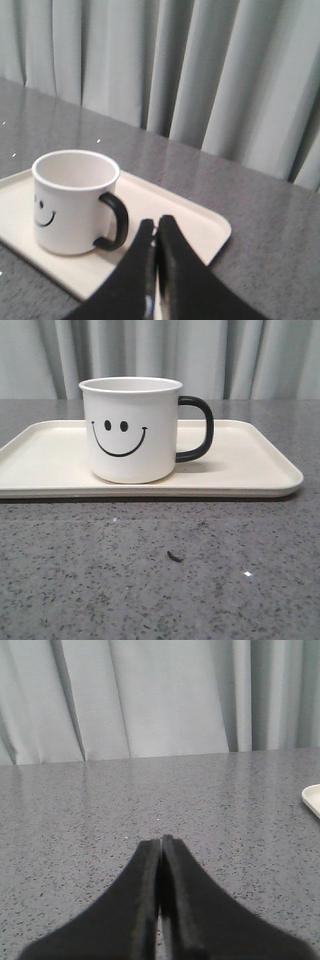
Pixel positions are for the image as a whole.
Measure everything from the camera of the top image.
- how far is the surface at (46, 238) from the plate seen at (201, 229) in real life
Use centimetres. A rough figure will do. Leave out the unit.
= 20
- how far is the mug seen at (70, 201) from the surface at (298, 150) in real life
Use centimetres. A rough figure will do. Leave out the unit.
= 47
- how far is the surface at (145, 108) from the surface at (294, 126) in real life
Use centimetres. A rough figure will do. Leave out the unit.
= 34
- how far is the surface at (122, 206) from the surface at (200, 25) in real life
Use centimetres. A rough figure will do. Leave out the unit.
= 45
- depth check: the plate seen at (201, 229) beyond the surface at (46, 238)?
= yes
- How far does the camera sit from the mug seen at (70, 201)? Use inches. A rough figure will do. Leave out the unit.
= 13
